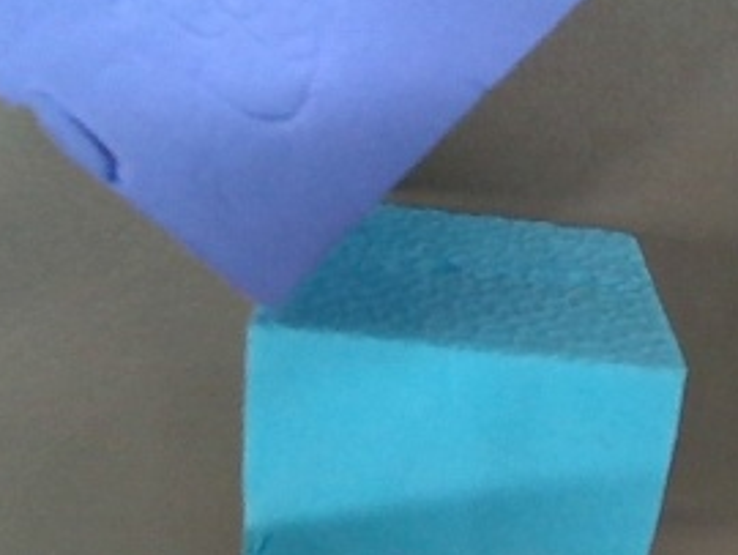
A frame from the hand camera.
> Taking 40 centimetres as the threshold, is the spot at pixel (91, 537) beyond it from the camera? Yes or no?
No
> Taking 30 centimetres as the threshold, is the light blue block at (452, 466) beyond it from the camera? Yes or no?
No
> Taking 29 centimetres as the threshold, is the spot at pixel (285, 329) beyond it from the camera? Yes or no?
No
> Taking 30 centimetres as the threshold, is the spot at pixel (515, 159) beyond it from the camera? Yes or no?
No
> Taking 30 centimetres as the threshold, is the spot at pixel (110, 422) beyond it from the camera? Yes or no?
No
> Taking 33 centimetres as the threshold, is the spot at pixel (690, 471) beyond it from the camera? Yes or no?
No
